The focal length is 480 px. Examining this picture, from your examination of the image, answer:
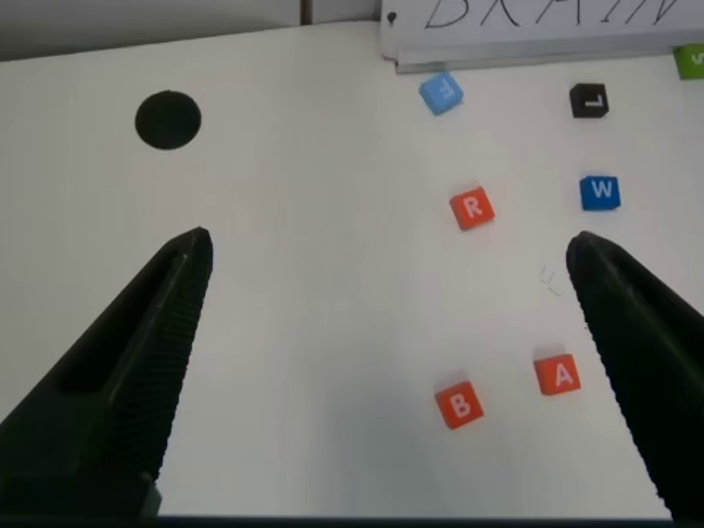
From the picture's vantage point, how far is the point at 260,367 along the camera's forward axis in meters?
0.394

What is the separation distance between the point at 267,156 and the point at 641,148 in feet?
1.205

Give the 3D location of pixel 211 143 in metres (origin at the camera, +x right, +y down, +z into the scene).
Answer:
(-0.128, -0.111, 0.431)

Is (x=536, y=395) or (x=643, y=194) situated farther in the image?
(x=643, y=194)

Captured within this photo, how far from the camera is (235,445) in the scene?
0.379m

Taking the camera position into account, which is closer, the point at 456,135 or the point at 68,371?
the point at 68,371

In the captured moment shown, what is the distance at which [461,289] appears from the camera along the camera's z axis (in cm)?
42.3

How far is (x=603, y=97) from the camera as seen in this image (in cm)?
45.6

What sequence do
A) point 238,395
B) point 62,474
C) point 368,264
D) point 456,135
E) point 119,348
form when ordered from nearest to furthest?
point 62,474 < point 119,348 < point 238,395 < point 368,264 < point 456,135

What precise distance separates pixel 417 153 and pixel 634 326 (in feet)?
1.217

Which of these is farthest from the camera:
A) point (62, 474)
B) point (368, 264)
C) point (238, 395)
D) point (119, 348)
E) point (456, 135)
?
point (456, 135)

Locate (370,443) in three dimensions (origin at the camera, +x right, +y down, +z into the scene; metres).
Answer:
(0.015, 0.147, 0.389)

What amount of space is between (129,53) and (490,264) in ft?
1.280

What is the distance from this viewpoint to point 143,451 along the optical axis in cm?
8.2

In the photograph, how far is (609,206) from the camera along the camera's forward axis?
44.0 cm

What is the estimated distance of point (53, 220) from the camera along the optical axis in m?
0.404

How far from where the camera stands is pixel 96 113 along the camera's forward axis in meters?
0.427

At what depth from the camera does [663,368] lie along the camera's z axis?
85 mm

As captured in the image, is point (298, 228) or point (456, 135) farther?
point (456, 135)

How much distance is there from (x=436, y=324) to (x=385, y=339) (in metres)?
0.047

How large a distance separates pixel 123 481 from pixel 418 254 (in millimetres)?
376

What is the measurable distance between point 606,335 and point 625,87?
1.574ft

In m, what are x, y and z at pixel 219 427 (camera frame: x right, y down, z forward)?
(-0.107, 0.132, 0.381)
